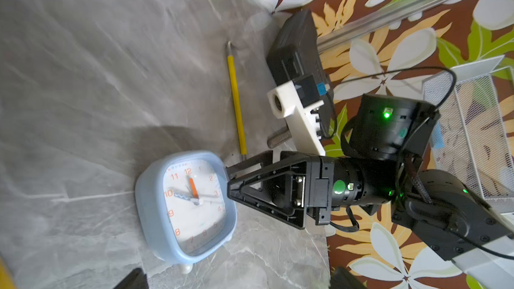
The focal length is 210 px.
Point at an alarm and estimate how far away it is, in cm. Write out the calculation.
Location: (189, 204)
Edge pixels: (173, 154), (199, 261)
Apparent size = sqrt((199 - 173)**2 + (261 - 154)**2) = 110 px
Physical size ~ 9.1 cm
Distance from the camera = focal length * physical size / apparent size = 210 * 9.1 / 110 = 17.4 cm
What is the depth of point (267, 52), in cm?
42.8
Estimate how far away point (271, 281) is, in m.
0.359
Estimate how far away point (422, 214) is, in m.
0.205
